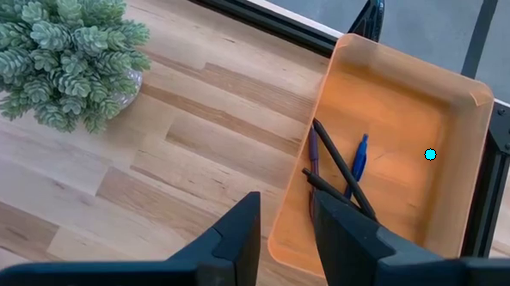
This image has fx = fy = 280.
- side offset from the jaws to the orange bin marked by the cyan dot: 20.5 centimetres to the right.
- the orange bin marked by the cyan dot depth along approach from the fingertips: 24.3 centimetres.
